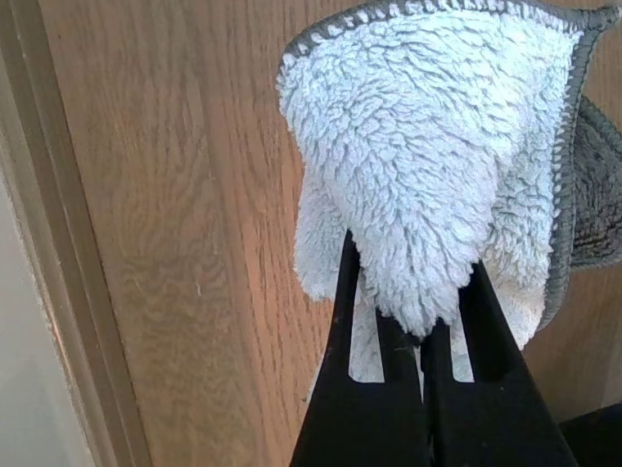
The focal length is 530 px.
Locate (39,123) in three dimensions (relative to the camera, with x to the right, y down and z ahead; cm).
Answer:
(-20.6, -8.4, 42.9)

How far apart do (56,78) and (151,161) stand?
95 millimetres

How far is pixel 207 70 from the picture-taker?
44.1 cm

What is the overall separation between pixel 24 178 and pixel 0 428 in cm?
18.8

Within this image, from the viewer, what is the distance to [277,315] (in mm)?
529

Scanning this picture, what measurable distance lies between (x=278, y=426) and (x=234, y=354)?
0.104m

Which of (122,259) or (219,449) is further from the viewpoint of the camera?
(219,449)

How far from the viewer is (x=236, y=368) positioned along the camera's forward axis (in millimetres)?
559

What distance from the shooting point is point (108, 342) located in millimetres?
532

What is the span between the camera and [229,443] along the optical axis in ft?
1.978

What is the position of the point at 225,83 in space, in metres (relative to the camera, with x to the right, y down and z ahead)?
(-0.069, -0.121, 0.444)

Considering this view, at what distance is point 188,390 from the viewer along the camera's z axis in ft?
1.885

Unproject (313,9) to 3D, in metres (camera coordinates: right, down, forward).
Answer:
(0.002, -0.172, 0.416)

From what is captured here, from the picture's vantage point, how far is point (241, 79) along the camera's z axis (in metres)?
0.442

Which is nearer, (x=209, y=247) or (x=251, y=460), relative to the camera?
(x=209, y=247)

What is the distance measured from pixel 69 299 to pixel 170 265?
0.290 ft

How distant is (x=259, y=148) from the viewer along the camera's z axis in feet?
1.522

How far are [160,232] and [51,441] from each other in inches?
7.92

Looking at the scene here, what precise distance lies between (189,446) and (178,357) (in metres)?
0.124

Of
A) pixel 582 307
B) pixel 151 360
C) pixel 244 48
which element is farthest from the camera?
pixel 151 360

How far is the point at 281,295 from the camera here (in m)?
0.520

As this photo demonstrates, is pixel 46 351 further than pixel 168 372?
No

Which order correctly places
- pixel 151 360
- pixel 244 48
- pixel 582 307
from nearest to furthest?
1. pixel 244 48
2. pixel 582 307
3. pixel 151 360
